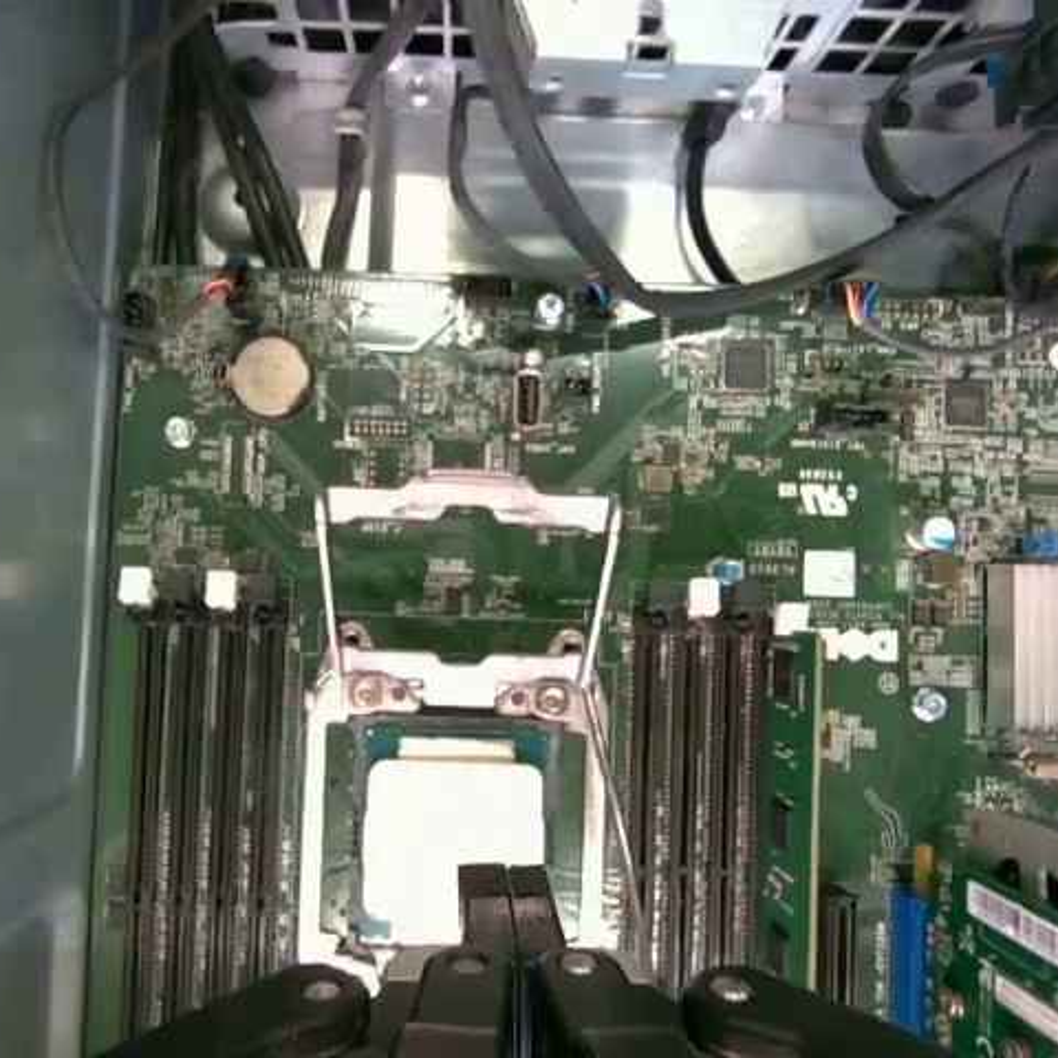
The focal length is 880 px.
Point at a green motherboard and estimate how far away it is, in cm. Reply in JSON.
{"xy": [750, 516], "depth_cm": 22.6}
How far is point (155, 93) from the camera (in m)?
0.24
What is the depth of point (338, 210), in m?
0.24
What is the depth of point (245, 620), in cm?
21.6
